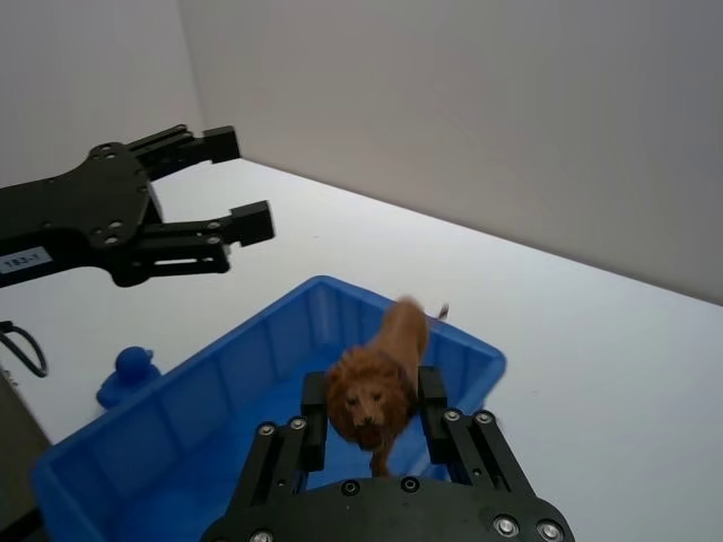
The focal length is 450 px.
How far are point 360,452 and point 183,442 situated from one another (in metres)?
0.127

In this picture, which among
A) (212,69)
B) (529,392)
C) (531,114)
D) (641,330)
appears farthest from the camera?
(212,69)

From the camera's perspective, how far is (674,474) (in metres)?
0.300

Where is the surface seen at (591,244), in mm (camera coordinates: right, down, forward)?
(264, -31, 504)

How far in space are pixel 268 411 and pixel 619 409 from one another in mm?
276

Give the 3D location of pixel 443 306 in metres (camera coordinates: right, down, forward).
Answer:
(0.087, 0.036, 0.461)

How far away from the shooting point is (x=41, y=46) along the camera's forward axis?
642 millimetres

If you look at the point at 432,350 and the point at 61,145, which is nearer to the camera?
the point at 432,350

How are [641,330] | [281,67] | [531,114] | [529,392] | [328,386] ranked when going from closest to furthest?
[328,386], [529,392], [641,330], [531,114], [281,67]

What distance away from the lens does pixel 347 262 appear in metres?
0.539

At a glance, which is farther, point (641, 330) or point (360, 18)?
point (360, 18)

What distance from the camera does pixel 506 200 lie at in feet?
1.796

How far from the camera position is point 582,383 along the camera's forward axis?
0.369 m

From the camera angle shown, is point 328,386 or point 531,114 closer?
point 328,386

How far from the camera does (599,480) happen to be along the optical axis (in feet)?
0.980

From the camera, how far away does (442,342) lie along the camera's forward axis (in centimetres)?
32.5

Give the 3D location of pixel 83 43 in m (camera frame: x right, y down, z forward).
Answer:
(-0.427, -0.353, 0.681)

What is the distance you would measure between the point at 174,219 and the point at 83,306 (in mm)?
209

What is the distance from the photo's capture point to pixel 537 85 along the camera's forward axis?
0.463 meters

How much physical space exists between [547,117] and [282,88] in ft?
1.371

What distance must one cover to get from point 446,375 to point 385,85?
0.409 metres

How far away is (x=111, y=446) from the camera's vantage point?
273 millimetres

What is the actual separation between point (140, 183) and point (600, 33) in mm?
419
